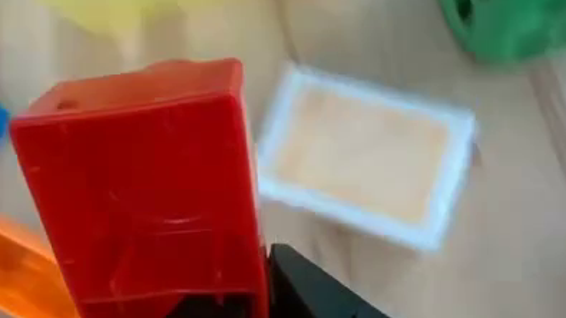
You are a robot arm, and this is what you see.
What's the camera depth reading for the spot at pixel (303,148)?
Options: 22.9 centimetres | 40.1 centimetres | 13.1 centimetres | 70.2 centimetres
22.9 centimetres
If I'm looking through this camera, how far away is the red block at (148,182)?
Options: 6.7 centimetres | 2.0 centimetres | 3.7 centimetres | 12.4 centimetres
6.7 centimetres
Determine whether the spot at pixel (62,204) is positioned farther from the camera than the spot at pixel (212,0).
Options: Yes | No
No
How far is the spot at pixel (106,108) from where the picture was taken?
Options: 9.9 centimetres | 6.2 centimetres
6.2 centimetres
